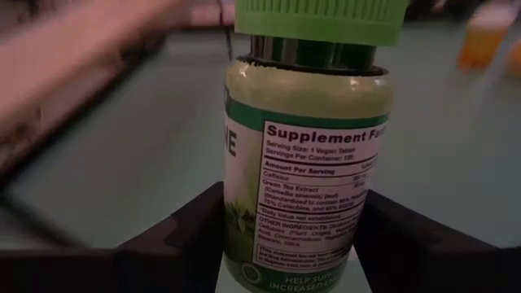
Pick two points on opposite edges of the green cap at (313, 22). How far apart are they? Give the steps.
Real size ≈ 4.1 cm
Endpoints: (235, 22), (401, 22)
Size in the image = 401 - 235 = 166 px
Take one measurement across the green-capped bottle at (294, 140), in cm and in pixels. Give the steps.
Real size ≈ 4.2 cm
Endpoints: (225, 131), (377, 152)
Size in the image = √((377 - 225)² + (152 - 131)²) = 153 px
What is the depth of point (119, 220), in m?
0.294
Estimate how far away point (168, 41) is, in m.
0.608
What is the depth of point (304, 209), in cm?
7.0
